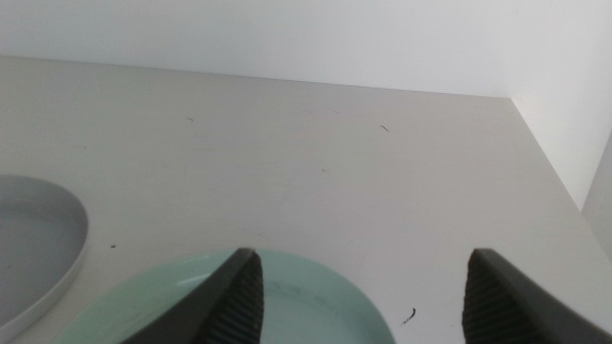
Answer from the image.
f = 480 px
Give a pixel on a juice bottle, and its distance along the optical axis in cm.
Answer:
This image doesn't seem to have a juice bottle in it.
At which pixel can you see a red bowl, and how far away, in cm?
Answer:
No red bowl in view, so I can't say.
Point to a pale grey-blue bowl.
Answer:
38,238
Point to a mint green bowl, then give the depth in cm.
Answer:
299,291, 32.1 cm
